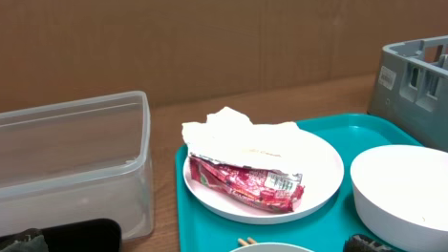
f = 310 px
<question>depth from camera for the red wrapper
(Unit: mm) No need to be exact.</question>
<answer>332</answer>
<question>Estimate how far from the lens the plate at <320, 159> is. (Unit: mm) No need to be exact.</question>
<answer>382</answer>
